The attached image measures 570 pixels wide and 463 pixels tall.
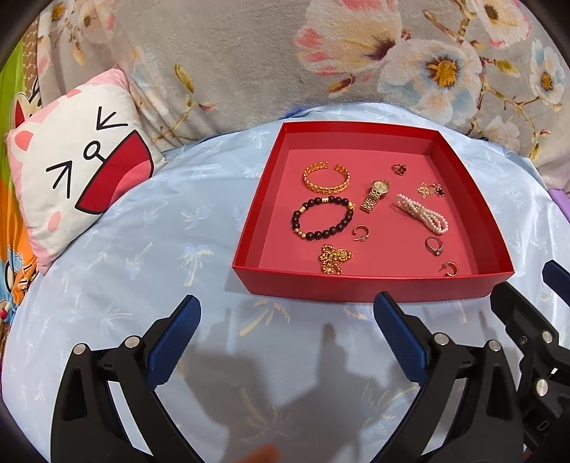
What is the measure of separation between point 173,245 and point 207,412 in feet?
0.62

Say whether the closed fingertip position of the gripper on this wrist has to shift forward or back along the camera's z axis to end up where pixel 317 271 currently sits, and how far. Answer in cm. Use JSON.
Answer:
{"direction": "forward", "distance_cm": 6.4}

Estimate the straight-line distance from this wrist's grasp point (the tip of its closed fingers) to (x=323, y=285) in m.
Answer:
0.03

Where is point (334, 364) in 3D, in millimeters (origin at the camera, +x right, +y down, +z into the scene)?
(36, 96, 135)

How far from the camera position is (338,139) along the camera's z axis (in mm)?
299

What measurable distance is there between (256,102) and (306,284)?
35.8 centimetres

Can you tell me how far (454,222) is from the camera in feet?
0.66

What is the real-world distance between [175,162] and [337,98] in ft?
1.05

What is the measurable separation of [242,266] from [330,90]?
34.0cm

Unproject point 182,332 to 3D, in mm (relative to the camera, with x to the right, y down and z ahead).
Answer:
(-47, 46, 85)

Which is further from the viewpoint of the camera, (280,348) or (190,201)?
(190,201)

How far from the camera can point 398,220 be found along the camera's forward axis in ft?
0.71

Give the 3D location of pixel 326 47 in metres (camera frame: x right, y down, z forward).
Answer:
(0.067, -0.296, 0.255)

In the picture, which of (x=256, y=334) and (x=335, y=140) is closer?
(x=256, y=334)

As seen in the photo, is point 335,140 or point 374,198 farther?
point 335,140

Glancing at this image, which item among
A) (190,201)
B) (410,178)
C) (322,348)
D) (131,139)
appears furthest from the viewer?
(131,139)

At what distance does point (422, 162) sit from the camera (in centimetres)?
27.1

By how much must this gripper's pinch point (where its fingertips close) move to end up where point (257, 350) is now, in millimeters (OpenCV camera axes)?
(-21, 56, 18)

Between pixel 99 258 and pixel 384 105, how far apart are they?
1.725 feet

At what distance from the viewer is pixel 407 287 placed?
13.6cm

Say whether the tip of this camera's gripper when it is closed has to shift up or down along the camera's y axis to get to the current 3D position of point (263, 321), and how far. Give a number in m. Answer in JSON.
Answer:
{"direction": "down", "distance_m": 0.038}

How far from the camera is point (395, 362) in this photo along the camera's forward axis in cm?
12.7

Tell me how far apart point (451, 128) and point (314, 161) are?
1.047 feet

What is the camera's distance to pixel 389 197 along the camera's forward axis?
9.38 inches

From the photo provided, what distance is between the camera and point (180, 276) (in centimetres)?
20.7

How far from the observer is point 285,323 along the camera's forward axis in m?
0.16

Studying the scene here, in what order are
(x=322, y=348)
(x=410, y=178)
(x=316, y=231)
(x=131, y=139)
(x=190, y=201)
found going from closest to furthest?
(x=322, y=348), (x=316, y=231), (x=410, y=178), (x=190, y=201), (x=131, y=139)
